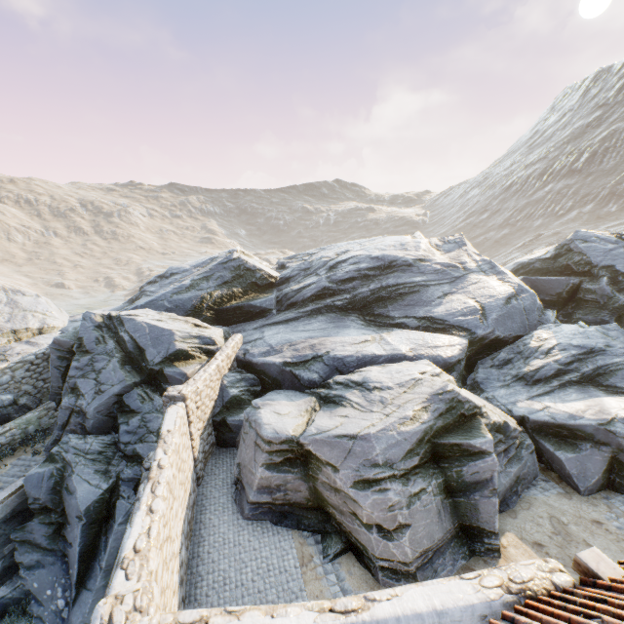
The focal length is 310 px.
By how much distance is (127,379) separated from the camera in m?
11.5

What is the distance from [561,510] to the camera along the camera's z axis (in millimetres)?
8602

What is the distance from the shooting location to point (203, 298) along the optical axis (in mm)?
17094

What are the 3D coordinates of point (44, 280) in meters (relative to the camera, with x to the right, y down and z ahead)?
(-67.55, -8.00, 78.75)

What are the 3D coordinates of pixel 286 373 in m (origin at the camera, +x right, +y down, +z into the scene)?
(-1.02, 2.45, 12.35)

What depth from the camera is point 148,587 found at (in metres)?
4.08

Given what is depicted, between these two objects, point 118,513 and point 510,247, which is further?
point 510,247

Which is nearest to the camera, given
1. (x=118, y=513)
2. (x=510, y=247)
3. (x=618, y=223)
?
(x=118, y=513)

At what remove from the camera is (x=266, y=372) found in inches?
511

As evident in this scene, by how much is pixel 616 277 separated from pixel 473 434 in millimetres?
14284

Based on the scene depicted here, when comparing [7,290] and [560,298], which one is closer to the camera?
[560,298]

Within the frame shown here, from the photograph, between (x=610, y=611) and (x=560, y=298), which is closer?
(x=610, y=611)

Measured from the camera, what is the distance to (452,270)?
17.0 metres

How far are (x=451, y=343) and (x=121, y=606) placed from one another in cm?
1168

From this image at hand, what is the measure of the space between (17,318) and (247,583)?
19638mm

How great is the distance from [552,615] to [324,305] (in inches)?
545

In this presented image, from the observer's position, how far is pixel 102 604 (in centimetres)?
389

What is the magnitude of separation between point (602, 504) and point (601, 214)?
250 ft

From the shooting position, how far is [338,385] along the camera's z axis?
420 inches

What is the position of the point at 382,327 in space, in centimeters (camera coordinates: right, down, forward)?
(341, 73, 1504)

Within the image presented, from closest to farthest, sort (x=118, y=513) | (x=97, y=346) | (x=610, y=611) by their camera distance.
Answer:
(x=610, y=611) → (x=118, y=513) → (x=97, y=346)

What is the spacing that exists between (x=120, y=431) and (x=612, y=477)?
606 inches

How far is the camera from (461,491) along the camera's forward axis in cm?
763
